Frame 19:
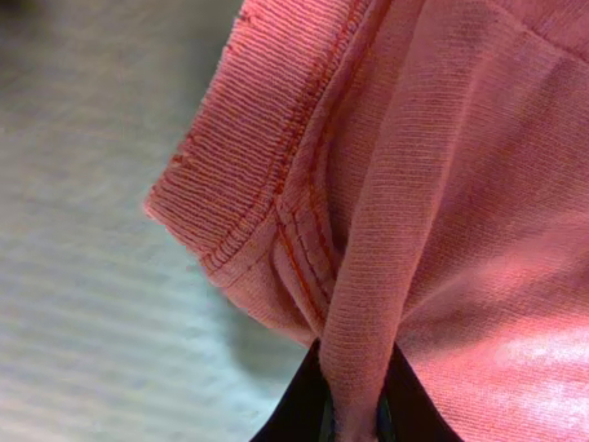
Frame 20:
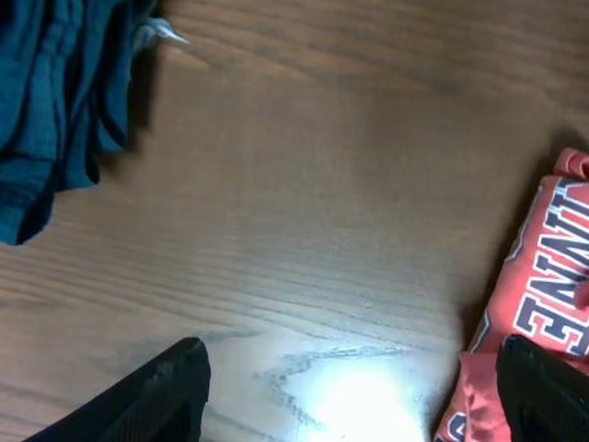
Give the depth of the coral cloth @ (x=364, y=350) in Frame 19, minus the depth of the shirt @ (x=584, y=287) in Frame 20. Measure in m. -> -0.149 meters
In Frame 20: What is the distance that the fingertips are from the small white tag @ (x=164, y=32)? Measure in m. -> 0.291 meters
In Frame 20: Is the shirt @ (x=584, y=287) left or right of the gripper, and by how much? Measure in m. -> 0.125 meters to the right
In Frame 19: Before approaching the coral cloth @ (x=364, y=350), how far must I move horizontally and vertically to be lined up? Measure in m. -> 0.003 meters to the right; 0.015 meters up
